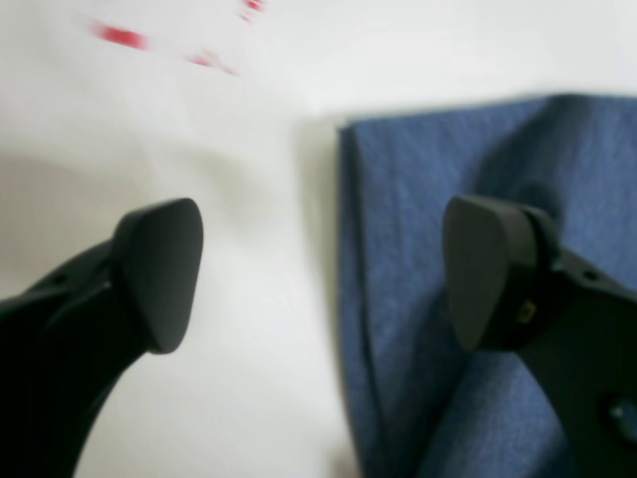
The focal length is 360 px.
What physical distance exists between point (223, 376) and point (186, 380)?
0.02 metres

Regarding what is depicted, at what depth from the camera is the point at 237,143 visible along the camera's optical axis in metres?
0.19

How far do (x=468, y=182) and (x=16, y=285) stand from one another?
0.23 m

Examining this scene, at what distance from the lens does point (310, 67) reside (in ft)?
0.63

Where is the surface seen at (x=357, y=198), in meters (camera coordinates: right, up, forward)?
(0.019, 0.020, 0.179)

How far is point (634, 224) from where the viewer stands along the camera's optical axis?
173 mm

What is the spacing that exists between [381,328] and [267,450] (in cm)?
7.9

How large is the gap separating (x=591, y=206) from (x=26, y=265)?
10.91 inches

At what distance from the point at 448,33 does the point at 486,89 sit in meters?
0.04

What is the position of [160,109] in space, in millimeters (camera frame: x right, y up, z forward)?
(-81, 67, 190)

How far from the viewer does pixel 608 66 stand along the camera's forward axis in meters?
0.18

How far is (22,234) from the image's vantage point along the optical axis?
0.599ft

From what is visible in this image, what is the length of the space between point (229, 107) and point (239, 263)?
81 mm

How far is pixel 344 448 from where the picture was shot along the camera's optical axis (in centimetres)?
17.1

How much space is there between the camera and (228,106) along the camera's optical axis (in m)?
0.19

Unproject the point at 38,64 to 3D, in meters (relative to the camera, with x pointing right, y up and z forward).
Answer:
(-0.143, 0.090, 0.189)

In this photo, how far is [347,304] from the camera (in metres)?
0.18

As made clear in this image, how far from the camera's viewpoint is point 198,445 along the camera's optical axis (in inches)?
6.72
